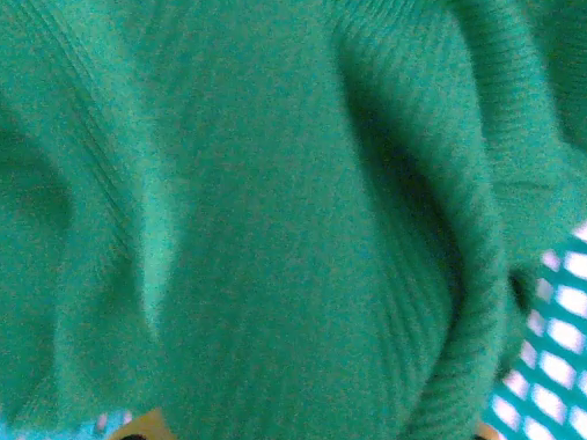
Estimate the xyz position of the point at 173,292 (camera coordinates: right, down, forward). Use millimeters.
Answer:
(-19, 11, 70)

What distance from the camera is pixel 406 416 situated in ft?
0.22

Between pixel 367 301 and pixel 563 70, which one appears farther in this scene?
pixel 563 70

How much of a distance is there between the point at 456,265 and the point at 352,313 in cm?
2.2

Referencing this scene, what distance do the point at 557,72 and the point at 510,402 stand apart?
0.353ft

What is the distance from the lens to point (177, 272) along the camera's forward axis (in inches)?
2.75

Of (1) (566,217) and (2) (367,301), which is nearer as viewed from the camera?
(2) (367,301)

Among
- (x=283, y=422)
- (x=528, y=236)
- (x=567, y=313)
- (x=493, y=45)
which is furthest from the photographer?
(x=567, y=313)

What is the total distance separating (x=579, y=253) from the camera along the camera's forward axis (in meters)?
0.14

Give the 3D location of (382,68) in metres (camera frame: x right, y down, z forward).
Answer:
(0.016, -0.026, 0.079)

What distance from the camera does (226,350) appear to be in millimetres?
67

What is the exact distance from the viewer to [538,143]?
0.354ft

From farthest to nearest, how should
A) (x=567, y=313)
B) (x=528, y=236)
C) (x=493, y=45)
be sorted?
1. (x=567, y=313)
2. (x=528, y=236)
3. (x=493, y=45)

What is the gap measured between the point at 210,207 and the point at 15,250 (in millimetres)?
97

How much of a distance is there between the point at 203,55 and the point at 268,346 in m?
0.04

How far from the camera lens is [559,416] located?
0.14m

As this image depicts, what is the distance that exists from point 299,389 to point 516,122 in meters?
0.08

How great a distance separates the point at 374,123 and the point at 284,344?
0.137ft

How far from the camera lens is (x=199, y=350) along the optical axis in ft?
0.22

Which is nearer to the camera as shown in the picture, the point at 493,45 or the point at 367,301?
the point at 367,301

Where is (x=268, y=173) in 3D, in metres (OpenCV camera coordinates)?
(-0.004, -0.007, 0.069)

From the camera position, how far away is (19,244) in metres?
0.14

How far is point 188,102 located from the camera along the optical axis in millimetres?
68
